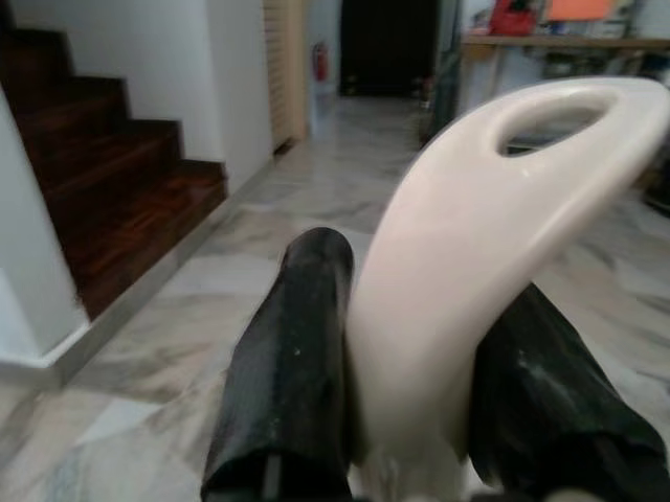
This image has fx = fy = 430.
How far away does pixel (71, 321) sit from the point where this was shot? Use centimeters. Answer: It's roughly 102.3 cm from the lens.
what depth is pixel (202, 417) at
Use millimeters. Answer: The camera is 936 mm from pixel (202, 417).
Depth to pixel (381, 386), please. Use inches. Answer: It's about 2.4 in away.
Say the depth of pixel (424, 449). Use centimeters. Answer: Approximately 6.3 cm.
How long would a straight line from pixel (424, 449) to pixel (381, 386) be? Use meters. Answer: Close to 0.012 m.
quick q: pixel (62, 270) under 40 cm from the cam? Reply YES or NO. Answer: NO
